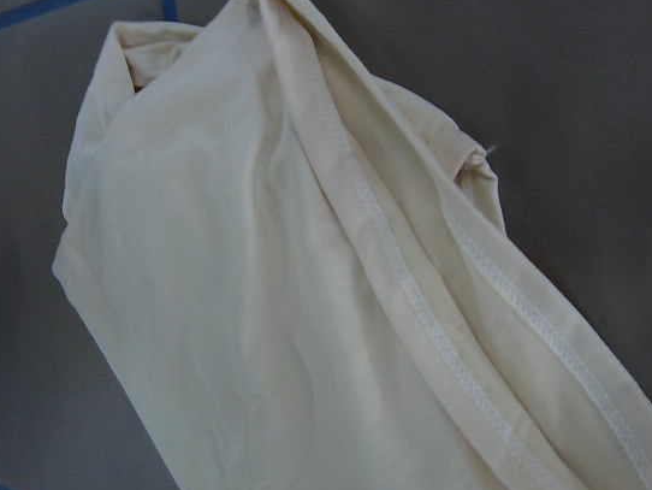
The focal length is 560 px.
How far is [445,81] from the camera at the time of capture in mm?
242

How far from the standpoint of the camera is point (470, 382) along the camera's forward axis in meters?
0.241

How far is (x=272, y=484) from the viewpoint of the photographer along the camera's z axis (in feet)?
1.020

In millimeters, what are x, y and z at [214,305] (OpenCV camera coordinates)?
(-62, 33, 311)

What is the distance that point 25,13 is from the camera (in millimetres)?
382

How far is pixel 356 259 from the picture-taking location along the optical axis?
10.37 inches

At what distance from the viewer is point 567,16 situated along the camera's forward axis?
0.212 meters

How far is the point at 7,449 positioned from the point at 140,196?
0.330 metres

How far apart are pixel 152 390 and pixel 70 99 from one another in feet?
0.654

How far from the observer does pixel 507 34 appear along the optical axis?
22.5 centimetres

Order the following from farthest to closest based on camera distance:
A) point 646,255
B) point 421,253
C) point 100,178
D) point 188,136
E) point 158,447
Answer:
point 158,447
point 100,178
point 188,136
point 421,253
point 646,255

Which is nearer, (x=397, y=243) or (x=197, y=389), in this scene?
(x=397, y=243)

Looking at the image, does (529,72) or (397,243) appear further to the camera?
(397,243)

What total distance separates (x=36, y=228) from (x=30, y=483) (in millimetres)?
237

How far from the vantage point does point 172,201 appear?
0.312 meters

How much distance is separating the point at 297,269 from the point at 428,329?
7.6 centimetres

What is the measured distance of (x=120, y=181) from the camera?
0.324 meters

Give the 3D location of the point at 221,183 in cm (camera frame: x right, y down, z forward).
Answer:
(-5.5, -3.3, 29.6)

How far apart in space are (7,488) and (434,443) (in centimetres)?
45.0

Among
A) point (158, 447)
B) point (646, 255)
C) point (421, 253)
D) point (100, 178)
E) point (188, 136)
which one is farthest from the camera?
point (158, 447)

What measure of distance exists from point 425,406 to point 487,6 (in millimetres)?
177

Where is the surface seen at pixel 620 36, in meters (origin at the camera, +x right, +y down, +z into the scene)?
(0.110, -0.078, 0.204)

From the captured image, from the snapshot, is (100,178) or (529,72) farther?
(100,178)
